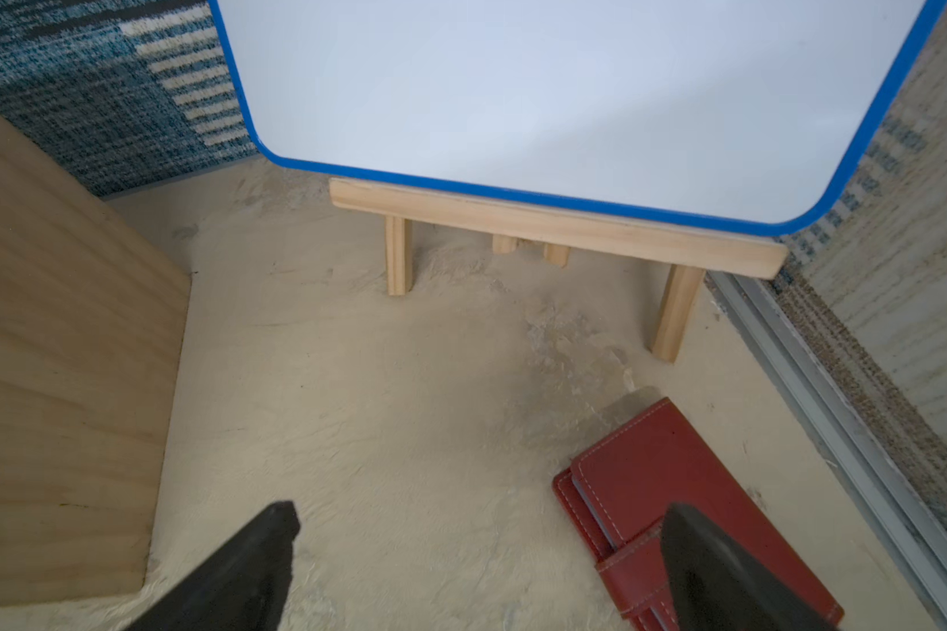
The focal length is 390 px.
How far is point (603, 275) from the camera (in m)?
0.275
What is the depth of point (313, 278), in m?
0.296
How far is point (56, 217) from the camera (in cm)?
20.9
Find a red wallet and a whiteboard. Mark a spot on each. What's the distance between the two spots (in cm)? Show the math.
Red wallet: pixel (652, 465), depth ≈ 19.5 cm
Whiteboard: pixel (675, 94), depth ≈ 15.8 cm
Gap across the image ≈ 15.5 cm
Depth gap = 19.5 − 15.8 = 3.7 cm
Total distance = √(gap across the image² + depth gap²) = √(15.5² + 3.7²) = 15.9 cm
